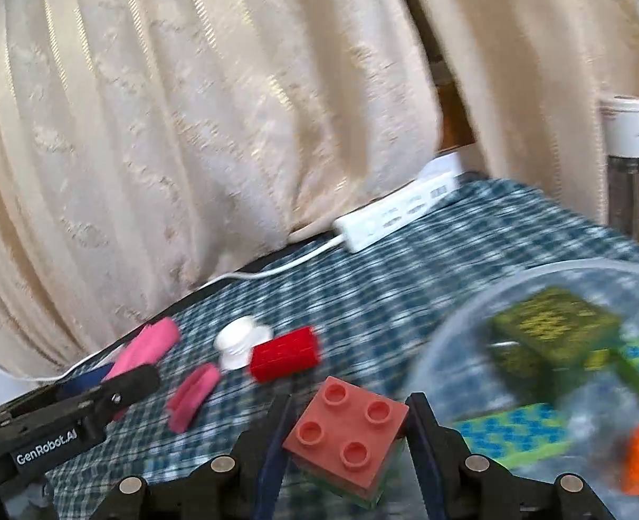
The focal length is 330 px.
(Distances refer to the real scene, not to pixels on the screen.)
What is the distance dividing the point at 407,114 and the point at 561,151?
0.840 ft

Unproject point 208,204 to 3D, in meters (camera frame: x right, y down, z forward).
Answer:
(-0.153, -0.081, 0.432)

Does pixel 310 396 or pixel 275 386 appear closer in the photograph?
pixel 310 396

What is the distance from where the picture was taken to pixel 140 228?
19.51 inches

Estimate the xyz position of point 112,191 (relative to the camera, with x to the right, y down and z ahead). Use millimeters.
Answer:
(-350, -130, 464)

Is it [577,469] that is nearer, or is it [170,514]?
[170,514]

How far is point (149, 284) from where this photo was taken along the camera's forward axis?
543 millimetres

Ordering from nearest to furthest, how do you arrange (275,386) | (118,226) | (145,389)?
(145,389), (275,386), (118,226)

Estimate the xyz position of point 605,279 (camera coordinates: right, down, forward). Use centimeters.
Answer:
(21.9, 0.3, 18.0)

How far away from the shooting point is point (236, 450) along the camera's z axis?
0.080 metres

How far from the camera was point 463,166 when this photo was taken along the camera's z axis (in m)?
0.520

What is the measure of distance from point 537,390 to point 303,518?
0.504ft

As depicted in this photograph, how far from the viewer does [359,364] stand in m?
0.241

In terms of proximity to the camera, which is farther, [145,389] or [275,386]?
[275,386]

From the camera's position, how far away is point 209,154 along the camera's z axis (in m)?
0.387

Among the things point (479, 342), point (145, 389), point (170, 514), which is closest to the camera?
point (170, 514)

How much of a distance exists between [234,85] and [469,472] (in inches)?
17.94

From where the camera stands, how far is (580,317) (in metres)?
0.138

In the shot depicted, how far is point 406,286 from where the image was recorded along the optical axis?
12.03 inches

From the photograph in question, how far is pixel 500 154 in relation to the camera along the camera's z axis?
460 mm

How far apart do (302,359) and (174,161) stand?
375mm

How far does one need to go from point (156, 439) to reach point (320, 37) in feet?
1.753

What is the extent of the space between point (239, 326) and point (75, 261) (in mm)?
405
